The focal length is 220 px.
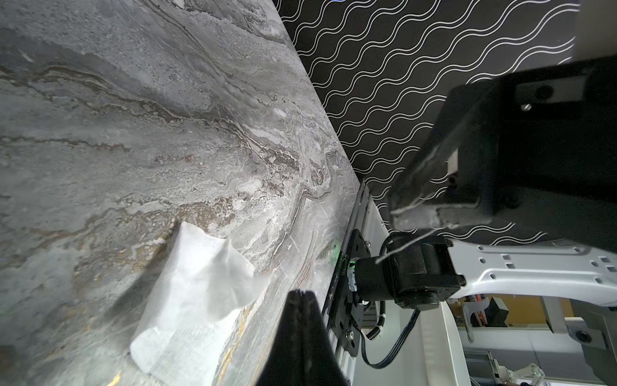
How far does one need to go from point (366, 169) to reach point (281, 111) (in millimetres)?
331

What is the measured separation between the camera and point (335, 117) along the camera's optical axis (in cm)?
58.0

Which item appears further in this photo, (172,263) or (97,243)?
(172,263)

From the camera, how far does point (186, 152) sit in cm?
19.7

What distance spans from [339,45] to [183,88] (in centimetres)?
41.6

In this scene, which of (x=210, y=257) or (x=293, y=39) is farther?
(x=293, y=39)

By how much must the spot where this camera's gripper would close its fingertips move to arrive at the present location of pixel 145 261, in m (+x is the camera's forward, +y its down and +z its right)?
(0.053, 0.000, -0.109)

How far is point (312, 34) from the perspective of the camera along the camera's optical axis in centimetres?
52.2

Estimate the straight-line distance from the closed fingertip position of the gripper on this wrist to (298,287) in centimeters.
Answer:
18.4

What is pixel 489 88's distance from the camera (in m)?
0.115

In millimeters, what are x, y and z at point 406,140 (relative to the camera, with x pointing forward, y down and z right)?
(529, -99, 254)

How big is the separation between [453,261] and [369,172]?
344mm

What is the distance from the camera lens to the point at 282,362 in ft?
0.200

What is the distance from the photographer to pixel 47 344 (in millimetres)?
106

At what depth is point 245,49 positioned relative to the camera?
32.5 cm

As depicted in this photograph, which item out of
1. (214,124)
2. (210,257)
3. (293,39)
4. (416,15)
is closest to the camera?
(210,257)

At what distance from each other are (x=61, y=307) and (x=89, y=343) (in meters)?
0.024

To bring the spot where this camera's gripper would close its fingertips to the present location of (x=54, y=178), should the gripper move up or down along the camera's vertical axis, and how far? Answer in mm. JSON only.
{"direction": "up", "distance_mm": 53}

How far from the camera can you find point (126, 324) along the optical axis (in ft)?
0.430

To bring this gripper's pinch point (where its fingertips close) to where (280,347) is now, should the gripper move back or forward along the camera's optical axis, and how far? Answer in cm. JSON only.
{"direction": "back", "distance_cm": 2.9}

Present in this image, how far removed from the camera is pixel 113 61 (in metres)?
0.169

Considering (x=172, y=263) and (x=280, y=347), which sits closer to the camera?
(x=280, y=347)

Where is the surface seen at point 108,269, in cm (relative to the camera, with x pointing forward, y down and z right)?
(13.2, 5.0, -11.9)

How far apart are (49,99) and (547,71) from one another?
278 mm

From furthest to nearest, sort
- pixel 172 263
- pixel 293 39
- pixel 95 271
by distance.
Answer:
pixel 293 39, pixel 172 263, pixel 95 271

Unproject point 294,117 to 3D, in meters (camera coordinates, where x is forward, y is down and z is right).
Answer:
(0.389, -0.111, -0.017)

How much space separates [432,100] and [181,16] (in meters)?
0.482
